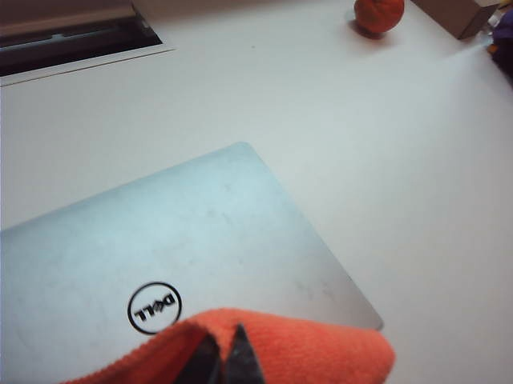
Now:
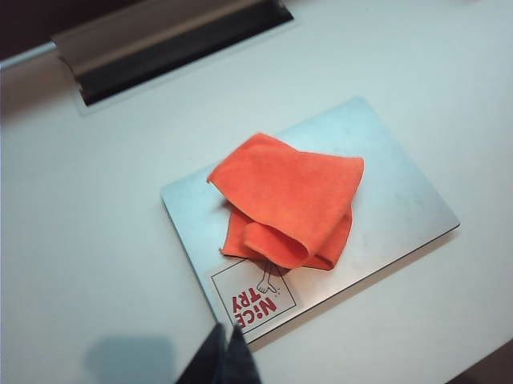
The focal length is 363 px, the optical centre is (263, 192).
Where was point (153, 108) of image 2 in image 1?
out of view
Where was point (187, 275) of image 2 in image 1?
out of view
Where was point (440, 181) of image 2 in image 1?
[351, 258]
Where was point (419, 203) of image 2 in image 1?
[328, 294]
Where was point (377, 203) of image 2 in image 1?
[270, 297]
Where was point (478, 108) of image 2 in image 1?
[384, 166]
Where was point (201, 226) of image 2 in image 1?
out of view
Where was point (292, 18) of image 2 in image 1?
[159, 43]
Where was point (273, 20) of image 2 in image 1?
[133, 41]
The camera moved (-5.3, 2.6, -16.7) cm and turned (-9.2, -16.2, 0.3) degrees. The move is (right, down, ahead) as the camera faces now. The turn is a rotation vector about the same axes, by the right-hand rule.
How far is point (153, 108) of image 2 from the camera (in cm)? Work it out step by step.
Same point in image 1: out of view, so can't triangulate
Depth ~ 57.4 cm
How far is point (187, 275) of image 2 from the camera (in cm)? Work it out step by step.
Same point in image 1: out of view, so can't triangulate
Depth ~ 46.7 cm
